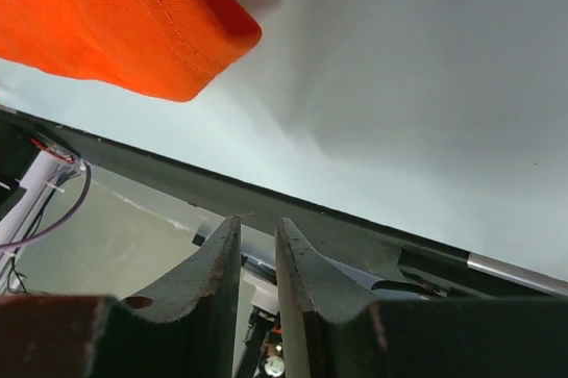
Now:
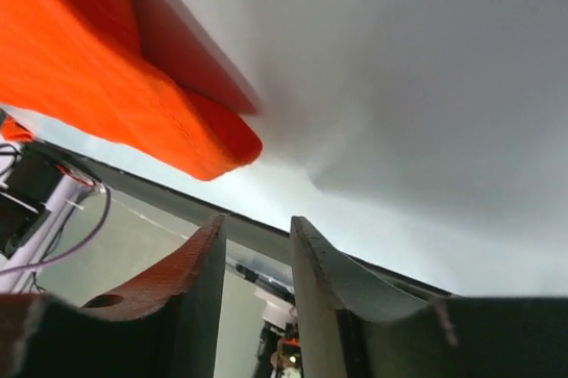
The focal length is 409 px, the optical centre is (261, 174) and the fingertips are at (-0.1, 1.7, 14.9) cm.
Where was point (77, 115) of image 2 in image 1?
[37, 47]
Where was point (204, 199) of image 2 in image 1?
[191, 161]
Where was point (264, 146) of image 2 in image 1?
[264, 35]
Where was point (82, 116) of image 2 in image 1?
[44, 47]
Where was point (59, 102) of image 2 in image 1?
[17, 32]
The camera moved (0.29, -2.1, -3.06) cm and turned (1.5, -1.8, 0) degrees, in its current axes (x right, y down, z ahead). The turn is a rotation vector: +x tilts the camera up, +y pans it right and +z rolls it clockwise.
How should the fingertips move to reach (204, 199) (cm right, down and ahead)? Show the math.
Same point in image 1: (191, 161)
Lens distortion: small
Without the rotation = (191, 161) rotated by (-1.5, 1.8, 0) degrees = (204, 172)
Shift in y = 172 - 199 = -27 px
Pixels from centre = 172 - 174 = -2 px
Depth = (focal length * move down - pixels from centre * move ahead) / shift = (409 * (-2.1) - (-2) * (-3.06)) / (-27) = (-858.9 - 6.12) / (-27) = -865.02 / (-27) = 32.0 cm
Right of the camera = (x - centre x) * depth / focal length = (204 - 261) * 32.0 / 409 = -4.5 cm
Down from the camera = (y - centre y) * depth / focal length = (199 - 174) * 32.0 / 409 = 2.0 cm
Offset = (right, down, depth) - fingertips = (-4.5, 2.0, 32.0) - (-0.1, 1.7, 14.9) = (-4.4, 0.3, 17.1) cm
Would the fingertips close on that exact spot? no
